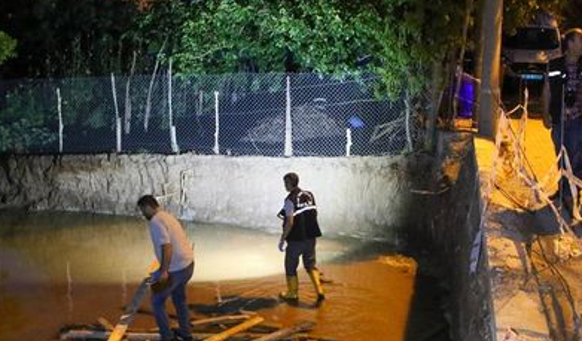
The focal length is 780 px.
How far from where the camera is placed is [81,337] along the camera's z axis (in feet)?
29.7

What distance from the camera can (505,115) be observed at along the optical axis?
38.1ft

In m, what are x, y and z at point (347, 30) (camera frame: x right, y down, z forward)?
(1.05, -2.59, 14.46)

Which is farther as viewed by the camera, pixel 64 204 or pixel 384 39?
pixel 64 204

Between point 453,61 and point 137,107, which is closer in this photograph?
point 453,61

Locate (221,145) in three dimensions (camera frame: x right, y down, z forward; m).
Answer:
(-1.47, -0.53, 16.31)

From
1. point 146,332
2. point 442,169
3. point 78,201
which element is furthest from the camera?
point 78,201

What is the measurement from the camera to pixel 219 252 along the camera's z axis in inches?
529

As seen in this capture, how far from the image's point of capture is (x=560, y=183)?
8.98 metres

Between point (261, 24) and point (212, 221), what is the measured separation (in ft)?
14.3

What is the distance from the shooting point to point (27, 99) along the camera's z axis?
18.9 m

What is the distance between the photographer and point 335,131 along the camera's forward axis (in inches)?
603

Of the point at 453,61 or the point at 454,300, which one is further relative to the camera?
the point at 453,61

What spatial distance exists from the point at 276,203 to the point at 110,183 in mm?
4008

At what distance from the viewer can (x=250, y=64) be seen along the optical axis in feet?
60.9

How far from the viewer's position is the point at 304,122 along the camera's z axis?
1560cm

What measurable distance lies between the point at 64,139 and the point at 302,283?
884 cm

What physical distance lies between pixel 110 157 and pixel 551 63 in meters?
10.7

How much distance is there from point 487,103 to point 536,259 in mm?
4516

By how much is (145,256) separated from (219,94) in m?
5.10

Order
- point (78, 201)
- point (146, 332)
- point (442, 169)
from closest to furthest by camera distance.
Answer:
point (146, 332) → point (442, 169) → point (78, 201)

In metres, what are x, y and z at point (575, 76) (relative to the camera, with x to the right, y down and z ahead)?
(3.08, -1.01, 8.44)

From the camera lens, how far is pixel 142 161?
16.4m
